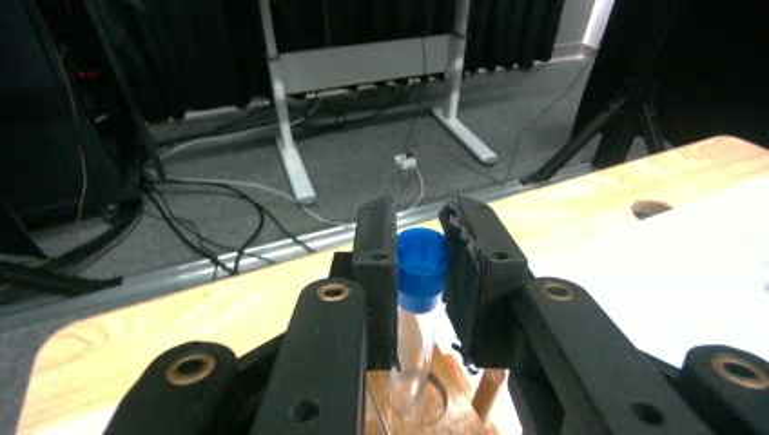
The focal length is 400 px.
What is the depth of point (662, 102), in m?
1.300
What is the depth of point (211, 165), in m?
1.576
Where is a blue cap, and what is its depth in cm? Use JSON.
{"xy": [423, 249], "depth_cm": 9.4}
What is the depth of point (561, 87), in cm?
219.4
